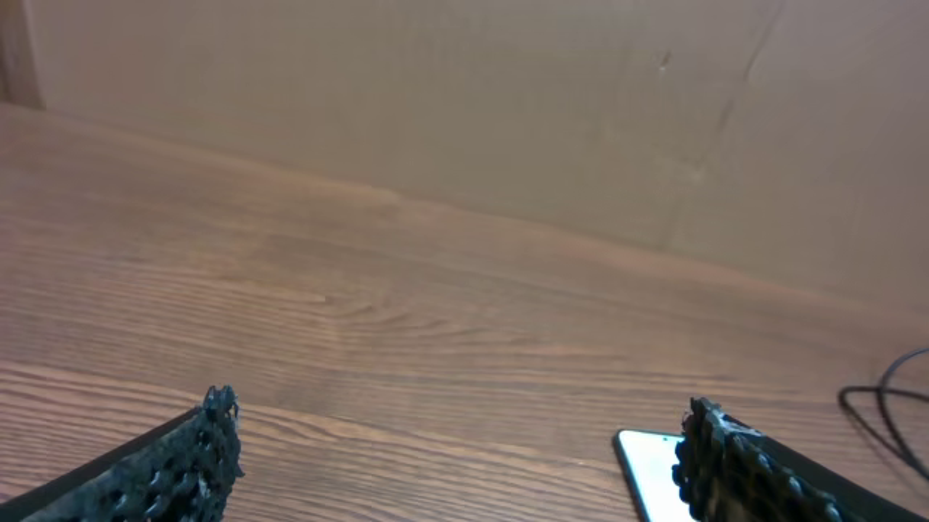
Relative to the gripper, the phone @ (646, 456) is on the right.
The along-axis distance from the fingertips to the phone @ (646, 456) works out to 15.6 centimetres.
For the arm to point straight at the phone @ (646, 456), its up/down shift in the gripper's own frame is 18.5 centimetres down.
